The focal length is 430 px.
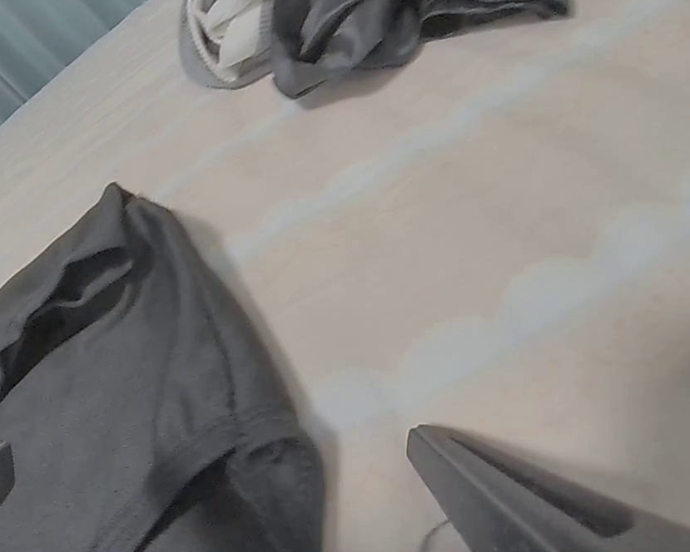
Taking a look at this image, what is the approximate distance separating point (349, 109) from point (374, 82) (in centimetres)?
1.9

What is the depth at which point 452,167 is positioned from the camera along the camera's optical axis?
0.476ft

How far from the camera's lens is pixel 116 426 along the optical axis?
4.95 inches

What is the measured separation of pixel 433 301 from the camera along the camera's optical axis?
121 millimetres

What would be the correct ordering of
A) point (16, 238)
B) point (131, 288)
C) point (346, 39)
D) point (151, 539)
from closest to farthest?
point (151, 539) → point (131, 288) → point (346, 39) → point (16, 238)

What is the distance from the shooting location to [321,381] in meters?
0.120

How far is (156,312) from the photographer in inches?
5.93

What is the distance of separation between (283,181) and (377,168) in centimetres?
4.2

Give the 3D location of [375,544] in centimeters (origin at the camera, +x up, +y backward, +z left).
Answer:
(-5.9, -9.1, -1.0)

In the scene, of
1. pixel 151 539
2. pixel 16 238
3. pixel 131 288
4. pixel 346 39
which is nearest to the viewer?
pixel 151 539

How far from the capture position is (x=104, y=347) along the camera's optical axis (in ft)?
0.495

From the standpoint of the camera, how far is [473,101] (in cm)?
15.9

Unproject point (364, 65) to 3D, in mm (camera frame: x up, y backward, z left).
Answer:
(93, -185, -13)

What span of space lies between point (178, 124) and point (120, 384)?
195mm

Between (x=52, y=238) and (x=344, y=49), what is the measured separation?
230mm

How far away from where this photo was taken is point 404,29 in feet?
0.606

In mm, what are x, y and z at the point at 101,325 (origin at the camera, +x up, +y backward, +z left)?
(-22, -157, 98)

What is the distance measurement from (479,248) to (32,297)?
170mm

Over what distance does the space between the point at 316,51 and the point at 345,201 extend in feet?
0.268

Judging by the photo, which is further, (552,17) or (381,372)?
(552,17)

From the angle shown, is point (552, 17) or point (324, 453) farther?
point (552, 17)

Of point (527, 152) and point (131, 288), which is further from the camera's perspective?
point (131, 288)

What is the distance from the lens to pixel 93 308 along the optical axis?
158 mm
